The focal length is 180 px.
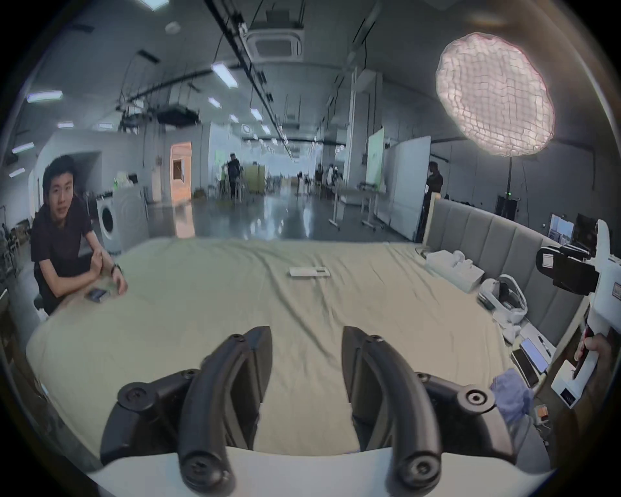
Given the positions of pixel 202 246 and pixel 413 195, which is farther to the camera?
pixel 413 195

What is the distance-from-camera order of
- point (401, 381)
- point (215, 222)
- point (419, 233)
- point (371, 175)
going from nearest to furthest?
point (401, 381)
point (419, 233)
point (215, 222)
point (371, 175)

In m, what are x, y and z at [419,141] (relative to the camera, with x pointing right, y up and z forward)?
(1.836, 1.808, 2.397)

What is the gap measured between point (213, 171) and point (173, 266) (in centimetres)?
670.0

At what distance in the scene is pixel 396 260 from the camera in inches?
35.52

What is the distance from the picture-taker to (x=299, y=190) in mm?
6438

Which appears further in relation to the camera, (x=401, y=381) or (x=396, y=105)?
(x=396, y=105)

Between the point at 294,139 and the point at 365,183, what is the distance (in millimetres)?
4342

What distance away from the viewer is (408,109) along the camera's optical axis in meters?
4.993

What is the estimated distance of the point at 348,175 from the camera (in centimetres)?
565.4

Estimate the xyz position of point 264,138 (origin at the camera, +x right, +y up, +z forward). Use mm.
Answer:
(-1809, 4365, 6225)

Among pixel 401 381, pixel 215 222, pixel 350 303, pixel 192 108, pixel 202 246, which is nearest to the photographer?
pixel 401 381

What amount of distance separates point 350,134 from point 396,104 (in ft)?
7.818

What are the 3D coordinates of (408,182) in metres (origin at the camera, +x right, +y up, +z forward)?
(1.785, 1.221, 2.891)

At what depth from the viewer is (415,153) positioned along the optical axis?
8.438 feet

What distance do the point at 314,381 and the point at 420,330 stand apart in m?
0.342

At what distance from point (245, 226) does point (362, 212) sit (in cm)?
325.7

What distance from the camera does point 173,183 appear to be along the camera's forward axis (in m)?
5.555

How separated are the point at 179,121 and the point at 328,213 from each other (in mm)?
6475

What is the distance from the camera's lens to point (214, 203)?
16.819ft

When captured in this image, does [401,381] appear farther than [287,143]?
No

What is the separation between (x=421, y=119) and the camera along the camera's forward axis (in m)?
5.126

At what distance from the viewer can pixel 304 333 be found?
433 mm
